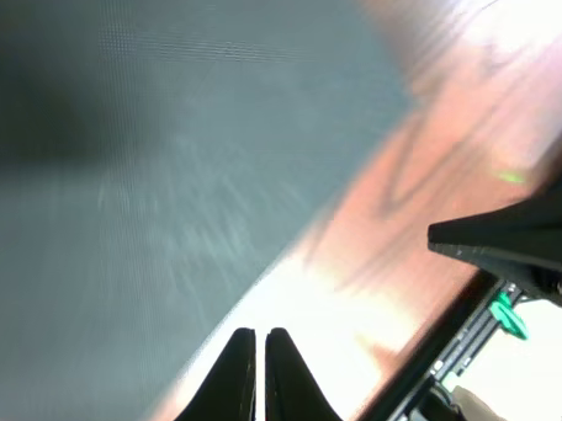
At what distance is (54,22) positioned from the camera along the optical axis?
17.3 cm

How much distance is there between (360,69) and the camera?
266 millimetres

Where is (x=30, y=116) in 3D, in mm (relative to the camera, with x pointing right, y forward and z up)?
(-117, 179, 44)

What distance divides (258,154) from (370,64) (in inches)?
3.91

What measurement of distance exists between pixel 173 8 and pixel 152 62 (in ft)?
0.095

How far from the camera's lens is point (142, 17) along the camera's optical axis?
7.51 inches

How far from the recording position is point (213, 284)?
0.851 feet

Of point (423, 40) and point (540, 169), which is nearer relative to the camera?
point (423, 40)

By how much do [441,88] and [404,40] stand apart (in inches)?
2.14

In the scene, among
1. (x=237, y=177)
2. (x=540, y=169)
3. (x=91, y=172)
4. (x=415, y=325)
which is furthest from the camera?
(x=540, y=169)

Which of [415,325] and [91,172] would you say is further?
[415,325]

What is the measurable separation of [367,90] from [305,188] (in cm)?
8.0

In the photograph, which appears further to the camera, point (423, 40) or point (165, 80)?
point (423, 40)

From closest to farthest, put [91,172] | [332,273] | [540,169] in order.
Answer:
[91,172]
[332,273]
[540,169]

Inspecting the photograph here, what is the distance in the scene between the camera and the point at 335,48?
0.252 m

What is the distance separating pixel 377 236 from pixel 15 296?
9.78 inches

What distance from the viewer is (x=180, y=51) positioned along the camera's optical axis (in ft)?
0.671

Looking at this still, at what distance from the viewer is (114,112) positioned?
0.197 metres

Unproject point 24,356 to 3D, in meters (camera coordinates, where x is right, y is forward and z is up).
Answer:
(-0.141, 0.211, -0.080)

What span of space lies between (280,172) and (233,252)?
0.060 metres

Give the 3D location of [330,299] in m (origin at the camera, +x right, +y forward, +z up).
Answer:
(0.039, 0.319, -0.070)

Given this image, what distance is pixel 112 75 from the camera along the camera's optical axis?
19.2 cm

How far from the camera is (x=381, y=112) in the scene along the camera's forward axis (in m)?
0.286
